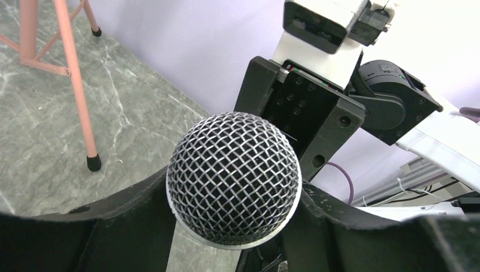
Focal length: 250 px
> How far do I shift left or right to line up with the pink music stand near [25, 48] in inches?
12.8 in to the left
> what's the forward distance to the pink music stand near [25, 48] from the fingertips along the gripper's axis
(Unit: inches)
10.1 in
